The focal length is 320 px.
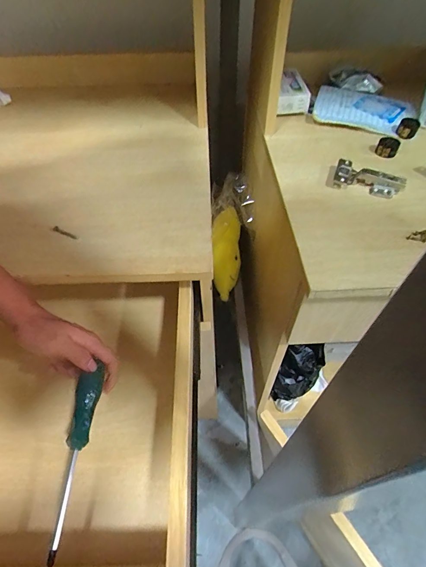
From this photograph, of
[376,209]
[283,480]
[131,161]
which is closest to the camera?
[376,209]

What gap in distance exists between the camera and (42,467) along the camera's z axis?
1.242ft

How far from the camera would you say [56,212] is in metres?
0.452

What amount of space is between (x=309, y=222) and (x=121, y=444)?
375mm

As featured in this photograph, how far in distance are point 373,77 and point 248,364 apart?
64.0 cm

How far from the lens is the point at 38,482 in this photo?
14.47 inches

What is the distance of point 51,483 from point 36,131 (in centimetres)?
61.0

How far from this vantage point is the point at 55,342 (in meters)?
0.347

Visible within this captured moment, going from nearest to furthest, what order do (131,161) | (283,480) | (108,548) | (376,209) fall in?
(108,548), (376,209), (131,161), (283,480)

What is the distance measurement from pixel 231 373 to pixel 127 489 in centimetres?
71.2

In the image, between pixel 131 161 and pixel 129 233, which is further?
pixel 131 161

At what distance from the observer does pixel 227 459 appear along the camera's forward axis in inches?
36.28

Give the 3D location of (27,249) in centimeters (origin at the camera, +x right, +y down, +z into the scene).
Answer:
(-23.9, -4.4, 40.8)

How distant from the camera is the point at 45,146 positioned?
586 mm

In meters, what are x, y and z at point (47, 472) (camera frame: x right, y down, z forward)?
(-0.196, 0.223, 0.374)

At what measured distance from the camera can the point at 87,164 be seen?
523 millimetres

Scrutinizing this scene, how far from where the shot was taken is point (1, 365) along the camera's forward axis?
453 mm

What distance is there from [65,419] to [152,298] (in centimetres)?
21.2

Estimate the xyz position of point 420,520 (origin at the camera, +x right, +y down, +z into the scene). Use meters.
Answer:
(0.514, 0.587, 0.784)

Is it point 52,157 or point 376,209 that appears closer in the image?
point 376,209

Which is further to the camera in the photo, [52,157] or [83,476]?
[52,157]

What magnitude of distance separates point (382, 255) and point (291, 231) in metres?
0.115

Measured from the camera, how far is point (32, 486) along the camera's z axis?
36.5 centimetres
